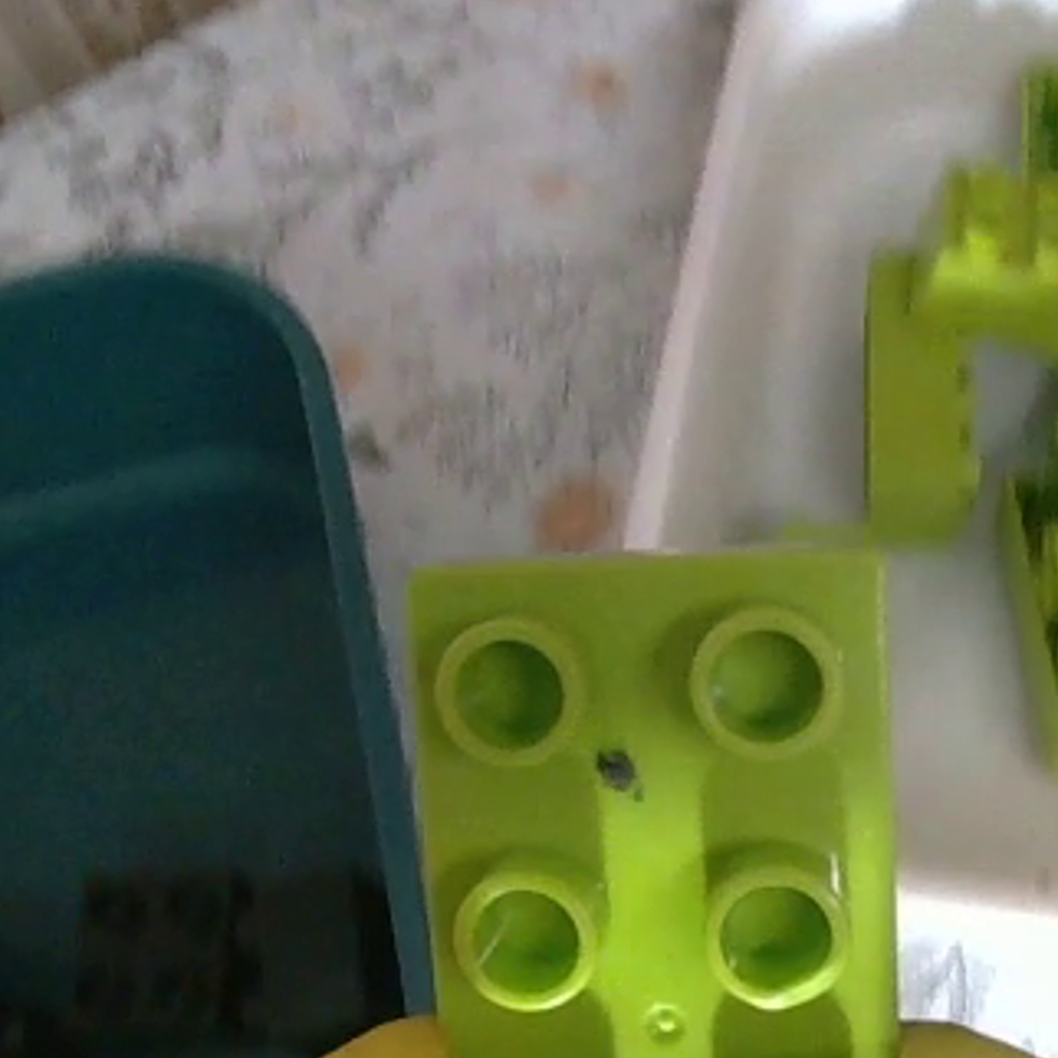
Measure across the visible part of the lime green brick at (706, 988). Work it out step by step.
Real span: about 3.0 cm
Endpoints: (437, 1000), (894, 981)
Span in the image = sqrt((894 - 437)^2 + (1000 - 981)^2) = 457 px
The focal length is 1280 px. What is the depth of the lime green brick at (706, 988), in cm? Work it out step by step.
Distance = focal length * real span / span in the image = 1280 * 3.0 / 457 = 8.4 cm
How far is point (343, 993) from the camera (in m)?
0.230
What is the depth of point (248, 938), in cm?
24.7
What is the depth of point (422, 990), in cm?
19.6
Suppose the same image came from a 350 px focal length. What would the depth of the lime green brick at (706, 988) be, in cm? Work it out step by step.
Distance = focal length * real span / span in the image = 350 * 3.0 / 457 = 2.3 cm
